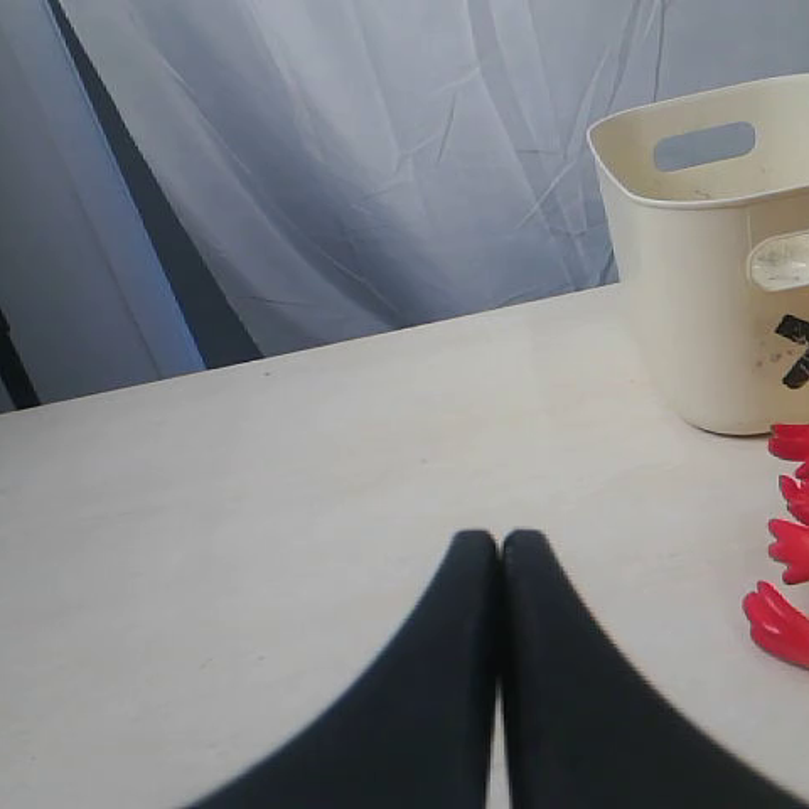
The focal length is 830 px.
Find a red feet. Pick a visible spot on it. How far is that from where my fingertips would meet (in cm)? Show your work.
Where the fingertips would meet: pixel (505, 587), depth ≈ 12.0 cm
Red feet: pixel (782, 631), depth ≈ 32.2 cm
Ahead = object depth − fingertip depth = 32.2 − 12.0 = 20.2 cm
Right of the fingertips ≈ 11.0 cm
Down from the fingertips ≈ 7.0 cm
Total distance = √(ahead² + right² + down²) = √(20.2² + 11.0² + 7.0²) = 24.0 cm
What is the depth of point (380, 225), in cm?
85.6
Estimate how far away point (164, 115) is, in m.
0.847
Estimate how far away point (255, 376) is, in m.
0.678
